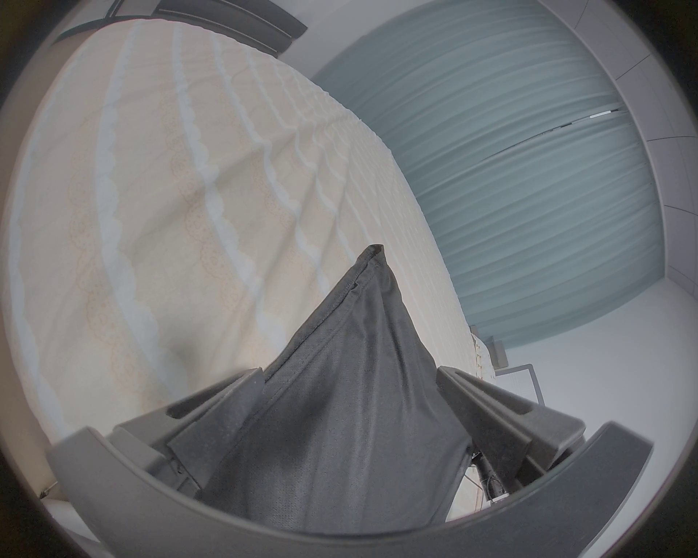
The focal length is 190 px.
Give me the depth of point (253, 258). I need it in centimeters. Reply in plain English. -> Along the camera's viewing axis, point (253, 258) is 13.2 cm out.
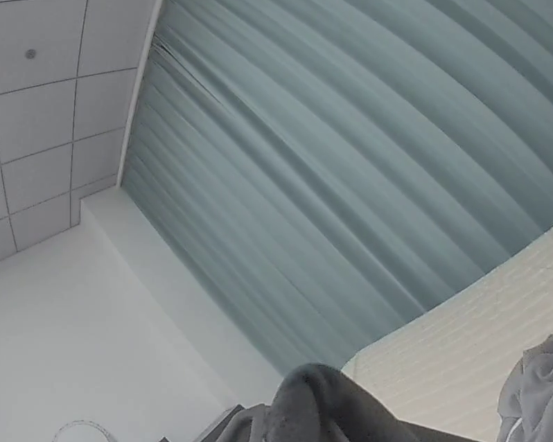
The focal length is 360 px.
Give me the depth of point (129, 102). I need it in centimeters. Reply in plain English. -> Along the camera's viewing axis, point (129, 102) is 278.5 cm out.
